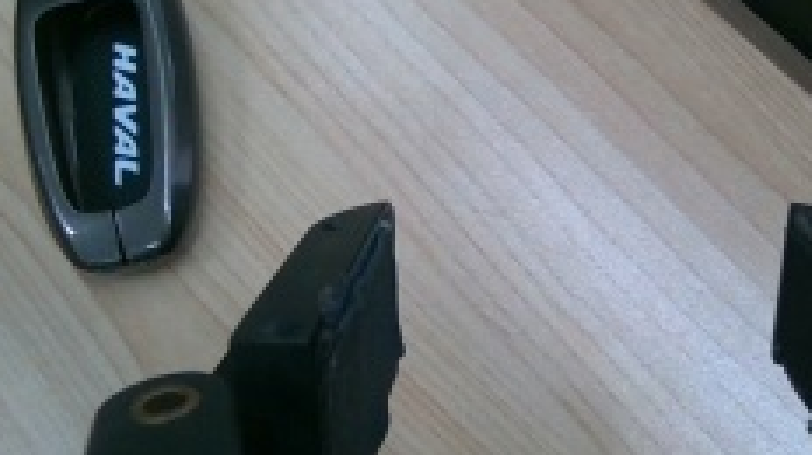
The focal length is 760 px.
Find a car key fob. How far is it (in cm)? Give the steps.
Position in the image: (106, 68)
Edge pixels: (17, 47), (188, 28)
Size in pixels = √((188 - 17)² + (47 - 28)²) = 172 px
True size ≈ 4.0 cm
Distance = focal length × true size / size in pixels = 760 × 4.0 / 172 = 17.7 cm
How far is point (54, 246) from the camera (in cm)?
18.6
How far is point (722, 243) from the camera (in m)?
0.189
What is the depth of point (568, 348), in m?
0.181
